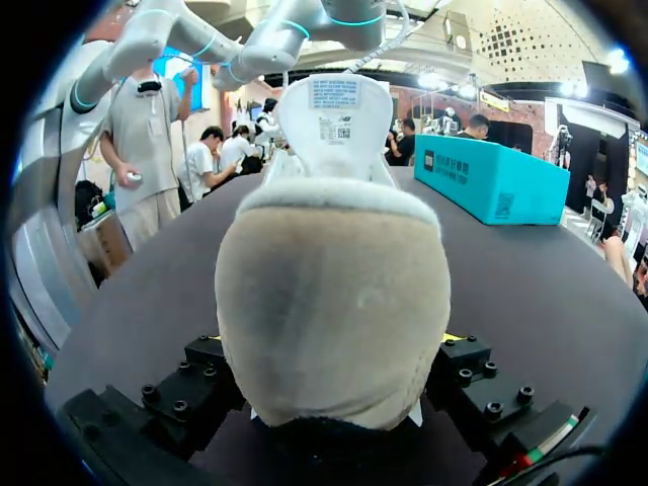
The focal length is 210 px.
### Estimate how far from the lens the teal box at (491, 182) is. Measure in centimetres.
27.3 centimetres or so.

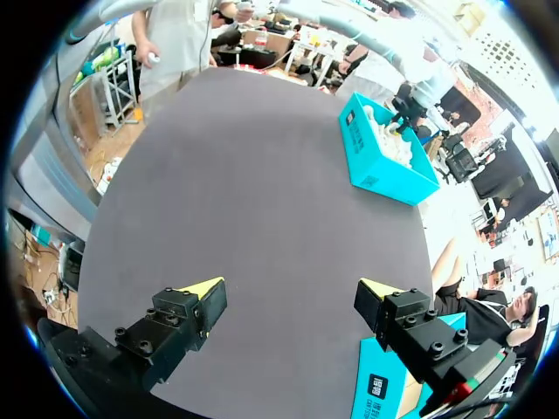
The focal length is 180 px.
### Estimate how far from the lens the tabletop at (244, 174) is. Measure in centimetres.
41.0 centimetres or so.

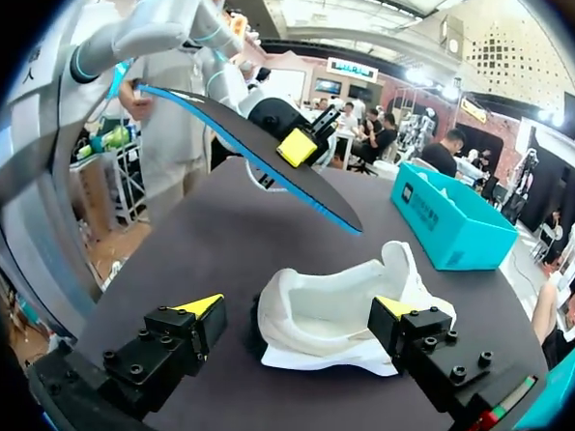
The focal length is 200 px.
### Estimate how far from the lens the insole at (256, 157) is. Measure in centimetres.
11.7 centimetres or so.

